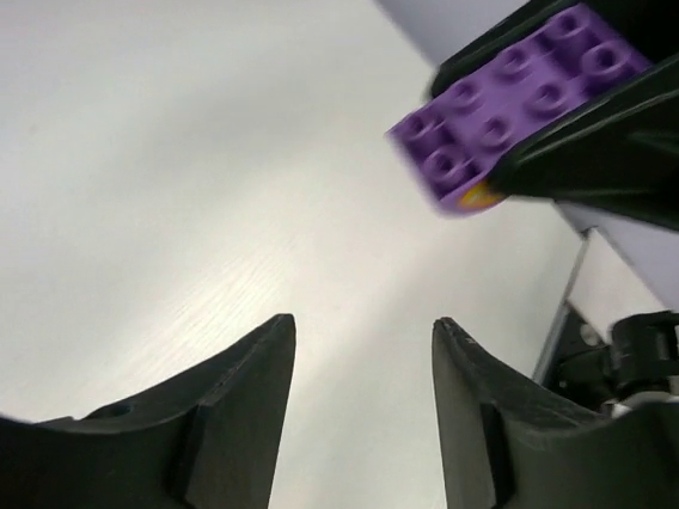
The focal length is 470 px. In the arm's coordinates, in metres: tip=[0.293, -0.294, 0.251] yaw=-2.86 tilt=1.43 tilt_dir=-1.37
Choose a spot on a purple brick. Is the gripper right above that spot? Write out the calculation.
Purple brick: at (575, 59)
Spot straight below the gripper: (190, 437)
Error right in the image ≈ 0.018 m
Error up in the image ≈ 0.052 m
Image right, in the arm's axes = (cos(yaw), sin(yaw)) = (cos(-2.86), sin(-2.86)) = (-0.961, -0.278)
Image up, in the arm's axes = (-sin(yaw), cos(yaw)) = (0.278, -0.961)
Move = error right × image right + error up × image up = 0.018 × (-0.961, -0.278) + 0.052 × (0.278, -0.961) = (-0.003, -0.055) m
New position = tip + move = (0.293, -0.294) + (-0.003, -0.055) = (0.290, -0.349) m
Distance to move = √((-0.003)² + (-0.055)²) = 0.055 m
Lined up (within 0.02 m)? 0.055 ≥ 0.02, so no
